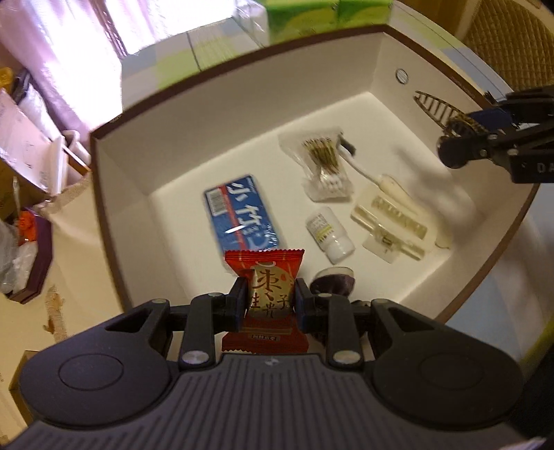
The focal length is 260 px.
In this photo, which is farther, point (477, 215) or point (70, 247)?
point (70, 247)

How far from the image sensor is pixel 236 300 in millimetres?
104

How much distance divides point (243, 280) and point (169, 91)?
166 mm

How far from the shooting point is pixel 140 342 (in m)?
0.062

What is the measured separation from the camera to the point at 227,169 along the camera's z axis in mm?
279

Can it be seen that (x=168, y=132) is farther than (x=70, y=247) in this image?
No

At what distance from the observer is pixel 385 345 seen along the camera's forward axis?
7.0cm

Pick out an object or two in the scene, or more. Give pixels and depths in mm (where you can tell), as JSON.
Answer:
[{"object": "small white bottle", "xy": [330, 235], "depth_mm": 219}, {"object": "brown spotted hair clip", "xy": [438, 109]}, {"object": "toothbrush", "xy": [395, 190], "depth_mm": 243}, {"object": "red snack packet", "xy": [264, 277], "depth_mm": 130}, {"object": "blue pack", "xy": [240, 216], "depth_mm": 224}, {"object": "white box", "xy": [221, 114], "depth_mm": 237}]

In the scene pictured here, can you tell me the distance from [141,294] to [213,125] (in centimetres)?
17.8

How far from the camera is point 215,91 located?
0.209 meters

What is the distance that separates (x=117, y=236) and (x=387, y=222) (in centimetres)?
21.7

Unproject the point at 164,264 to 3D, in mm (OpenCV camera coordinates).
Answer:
(-98, 37, 217)

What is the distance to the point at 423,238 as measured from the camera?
0.212m

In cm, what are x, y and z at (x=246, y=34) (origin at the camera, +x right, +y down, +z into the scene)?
(-5.2, -36.8, 40.3)

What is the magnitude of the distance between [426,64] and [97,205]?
33.5 cm

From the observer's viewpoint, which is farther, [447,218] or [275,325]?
[447,218]

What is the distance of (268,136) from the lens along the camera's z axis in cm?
29.3

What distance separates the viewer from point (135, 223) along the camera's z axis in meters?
0.197
